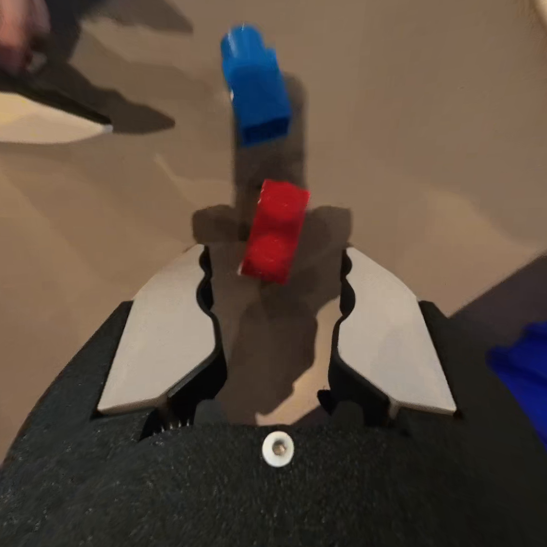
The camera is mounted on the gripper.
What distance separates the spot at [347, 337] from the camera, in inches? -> Around 3.0 inches
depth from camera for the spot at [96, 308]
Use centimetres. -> Around 19.2 centimetres
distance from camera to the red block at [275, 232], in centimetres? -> Around 15.2 centimetres
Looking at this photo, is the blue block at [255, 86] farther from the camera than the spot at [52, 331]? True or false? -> False
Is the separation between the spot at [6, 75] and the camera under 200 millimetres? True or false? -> True
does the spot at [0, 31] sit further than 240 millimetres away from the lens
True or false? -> False
